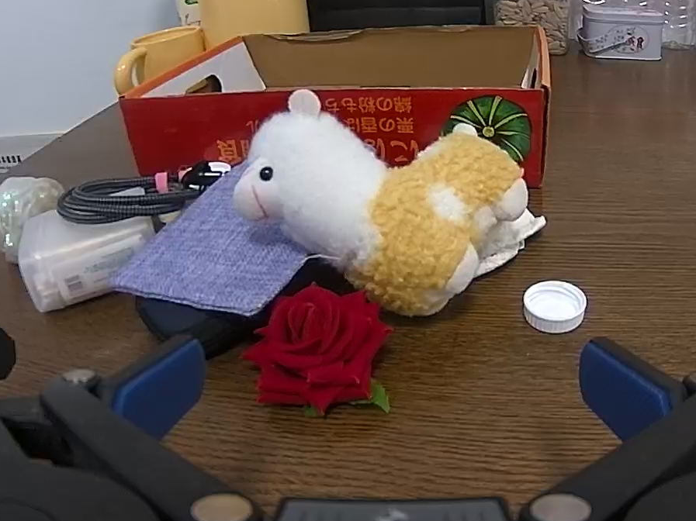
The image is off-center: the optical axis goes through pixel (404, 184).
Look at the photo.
Estimate where the red rose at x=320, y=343 is relative to the camera in 3D, returning x, y, z in centimetres with axes x forward, y left, z up.
Answer:
(22.0, 2.9, -5.4)
